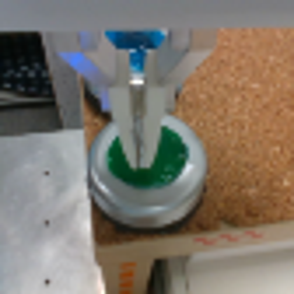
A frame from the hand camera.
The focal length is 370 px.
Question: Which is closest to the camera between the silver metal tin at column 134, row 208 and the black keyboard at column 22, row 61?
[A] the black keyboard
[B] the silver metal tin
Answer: [B]

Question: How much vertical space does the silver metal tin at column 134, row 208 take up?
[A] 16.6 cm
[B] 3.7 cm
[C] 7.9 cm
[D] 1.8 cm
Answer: [B]

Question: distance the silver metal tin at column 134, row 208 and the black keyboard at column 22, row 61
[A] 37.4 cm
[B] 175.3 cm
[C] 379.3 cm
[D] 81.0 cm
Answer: [B]

